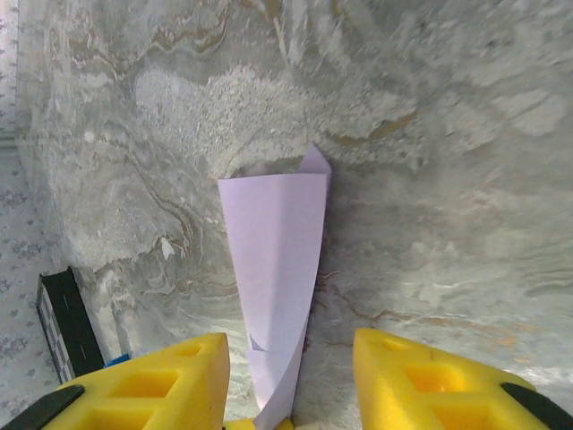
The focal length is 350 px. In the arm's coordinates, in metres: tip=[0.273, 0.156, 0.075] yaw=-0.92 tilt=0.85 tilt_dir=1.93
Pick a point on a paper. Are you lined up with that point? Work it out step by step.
Paper: pixel (273, 212)
Going straight down, the gripper lands at: (407, 281)
Error right in the image: about -0.067 m
Error up in the image: about 0.019 m
Image right, in the arm's axes = (cos(yaw), sin(yaw)) = (cos(-0.92), sin(-0.92)) = (0.606, -0.796)
Image up, in the arm's axes = (-sin(yaw), cos(yaw)) = (0.796, 0.606)
Move = error right * image right + error up * image up = -0.067 * (0.606, -0.796) + 0.019 * (0.796, 0.606) = (-0.025, 0.065) m
Target = tip + move = (0.273, 0.156) + (-0.025, 0.065) = (0.248, 0.221) m
Length of the move = sqrt((-0.025)^2 + 0.065^2) = 0.070 m
Lined up (within 0.02 m)? 0.070 >= 0.02, so no
